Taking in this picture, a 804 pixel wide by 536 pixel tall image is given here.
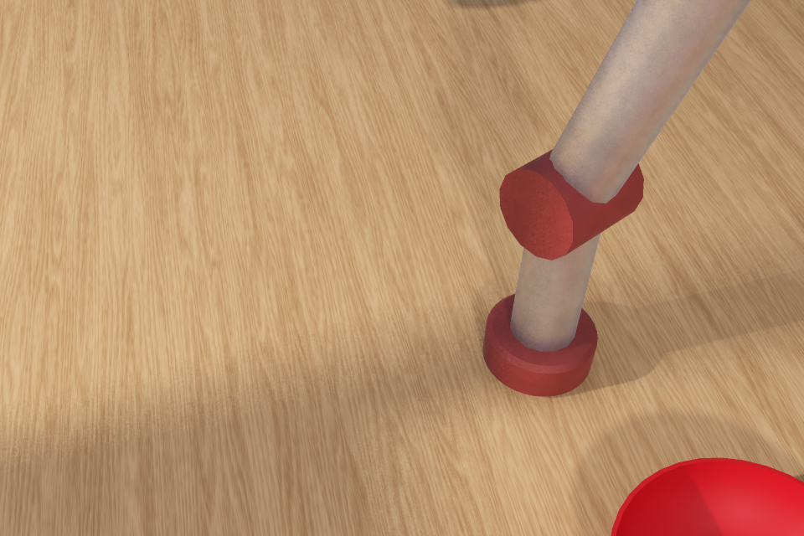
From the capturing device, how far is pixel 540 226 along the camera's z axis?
61.7cm

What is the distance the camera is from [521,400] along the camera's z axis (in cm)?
71.7

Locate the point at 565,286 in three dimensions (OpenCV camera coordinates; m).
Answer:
(0.114, 0.013, 0.660)

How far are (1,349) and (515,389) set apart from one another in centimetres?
39.7

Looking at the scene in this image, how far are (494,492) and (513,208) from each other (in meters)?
0.20

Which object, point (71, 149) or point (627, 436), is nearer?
point (627, 436)

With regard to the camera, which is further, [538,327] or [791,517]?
[538,327]

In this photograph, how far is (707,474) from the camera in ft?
2.06

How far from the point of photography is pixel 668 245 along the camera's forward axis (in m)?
0.85

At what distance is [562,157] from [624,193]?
5.7 centimetres

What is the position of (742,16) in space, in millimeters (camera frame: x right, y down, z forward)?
(416, -307, 1158)

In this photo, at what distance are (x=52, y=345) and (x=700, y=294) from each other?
20.95 inches

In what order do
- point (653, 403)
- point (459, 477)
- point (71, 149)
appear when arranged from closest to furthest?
point (459, 477), point (653, 403), point (71, 149)

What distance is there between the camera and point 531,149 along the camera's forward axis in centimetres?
94.6

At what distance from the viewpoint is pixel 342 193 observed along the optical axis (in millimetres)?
885

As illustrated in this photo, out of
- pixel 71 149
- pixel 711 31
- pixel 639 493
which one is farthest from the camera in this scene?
pixel 71 149

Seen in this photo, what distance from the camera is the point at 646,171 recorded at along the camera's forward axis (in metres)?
0.93

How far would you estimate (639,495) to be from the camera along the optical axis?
60.8cm

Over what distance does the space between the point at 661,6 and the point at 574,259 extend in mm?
205

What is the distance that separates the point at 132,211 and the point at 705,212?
527 millimetres

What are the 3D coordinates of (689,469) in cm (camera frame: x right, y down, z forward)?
(18.9, 13.2, 62.4)

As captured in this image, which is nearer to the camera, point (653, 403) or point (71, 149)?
point (653, 403)

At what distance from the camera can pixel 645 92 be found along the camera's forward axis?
0.52m
